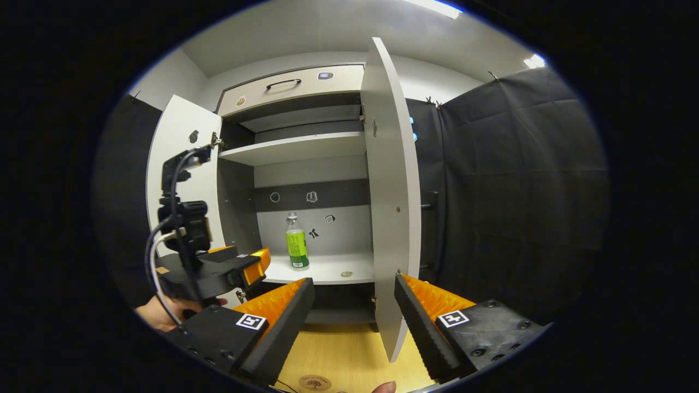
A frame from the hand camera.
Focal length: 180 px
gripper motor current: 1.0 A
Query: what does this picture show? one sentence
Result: A fisheye view from a gripper facing an open cabinet with shelves and a drawer.
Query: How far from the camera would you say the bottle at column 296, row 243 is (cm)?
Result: ~51.4 centimetres.
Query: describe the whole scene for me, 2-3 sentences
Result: A white and grey cabinet stands with its doors open, and a clear container with a green label sits on one of its shelves. Two black and orange gripper fingers reach in from the bottom of the view, with another black and orange device at the left. Dark curtains or sheets hang on the right, and a few stickers are stuck on the cabinet.
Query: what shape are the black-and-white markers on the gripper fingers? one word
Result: Square
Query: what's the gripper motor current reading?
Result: The gripper motor current is 1.0 A.
